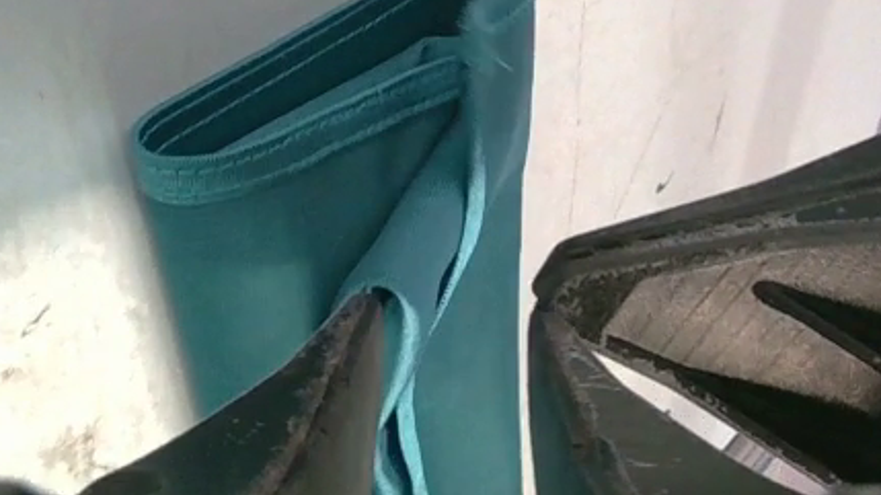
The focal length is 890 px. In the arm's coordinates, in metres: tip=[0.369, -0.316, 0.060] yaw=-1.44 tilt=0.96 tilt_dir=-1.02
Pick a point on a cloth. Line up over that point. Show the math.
Cloth: pixel (327, 163)
Where the gripper would land: (421, 313)
Offset right in the image ≈ -0.004 m
Offset up in the image ≈ 0.026 m
Image right, in the arm's axes = (cos(yaw), sin(yaw)) = (cos(-1.44), sin(-1.44)) = (0.130, -0.991)
Image up, in the arm's axes = (-sin(yaw), cos(yaw)) = (0.991, 0.130)
Move = offset right × image right + offset up × image up = -0.004 × (0.130, -0.991) + 0.026 × (0.991, 0.130) = (0.025, 0.007) m
Target = tip + move = (0.369, -0.316) + (0.025, 0.007) = (0.394, -0.309) m
Distance to move = √(0.025² + 0.007²) = 0.026 m
Lined up already (within 0.02 m)? 0.026 ≥ 0.02, so no
